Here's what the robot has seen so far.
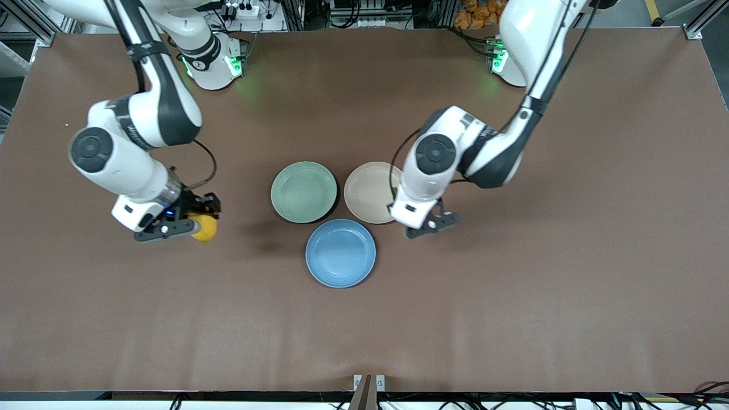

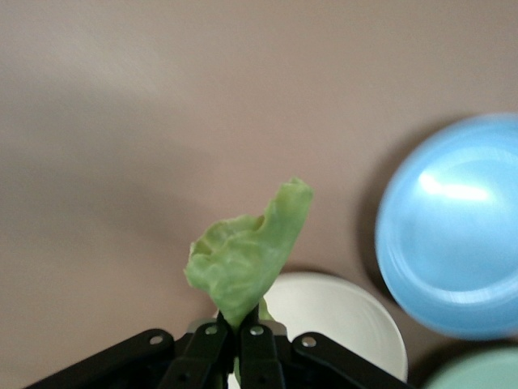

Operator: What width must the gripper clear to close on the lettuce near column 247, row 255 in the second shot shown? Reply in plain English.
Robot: Side to side, the width of the lettuce near column 247, row 255 in the second shot shown is about 3.6 centimetres.
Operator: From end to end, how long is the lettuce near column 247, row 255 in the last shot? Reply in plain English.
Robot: End to end, the lettuce near column 247, row 255 in the last shot spans about 6.9 centimetres.
